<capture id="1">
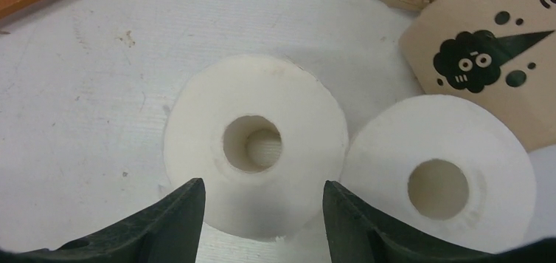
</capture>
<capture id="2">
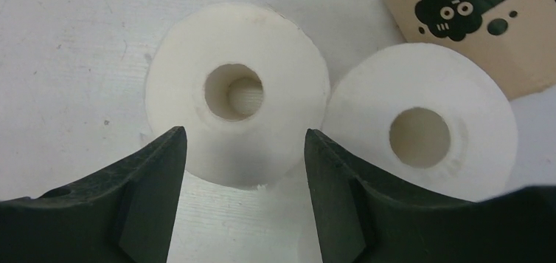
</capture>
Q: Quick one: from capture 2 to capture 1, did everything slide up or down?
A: down
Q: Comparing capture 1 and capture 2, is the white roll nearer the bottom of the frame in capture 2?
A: no
